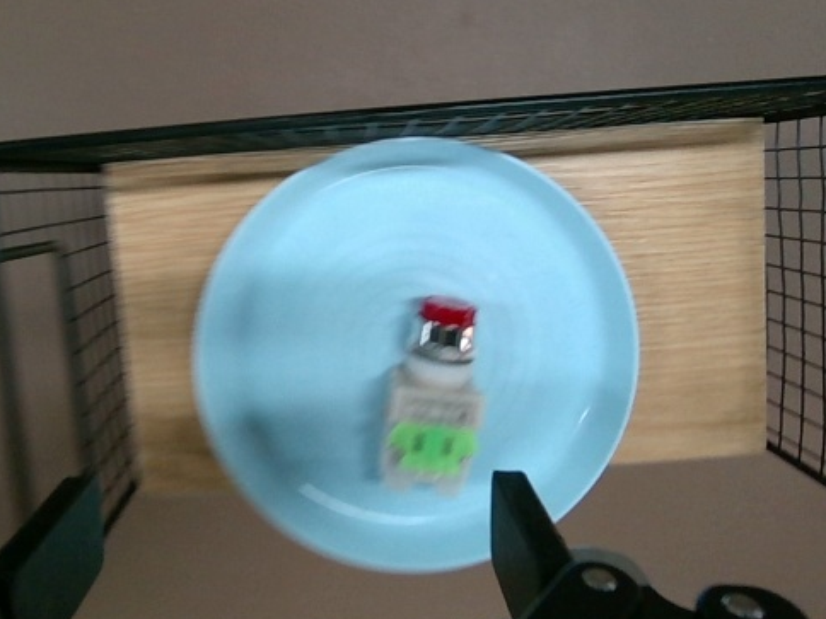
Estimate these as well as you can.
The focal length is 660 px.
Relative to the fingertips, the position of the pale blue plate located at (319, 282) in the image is higher.
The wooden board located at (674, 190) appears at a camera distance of 11.0 inches.
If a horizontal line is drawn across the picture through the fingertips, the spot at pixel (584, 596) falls below it.
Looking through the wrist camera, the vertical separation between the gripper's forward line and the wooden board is 2.9 inches up.
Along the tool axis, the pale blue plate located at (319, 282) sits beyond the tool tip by 4.7 inches.
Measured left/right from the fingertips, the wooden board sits 6.0 inches to the right.
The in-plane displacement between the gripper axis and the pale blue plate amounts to 0.0 inches to the right and 1.3 inches up.
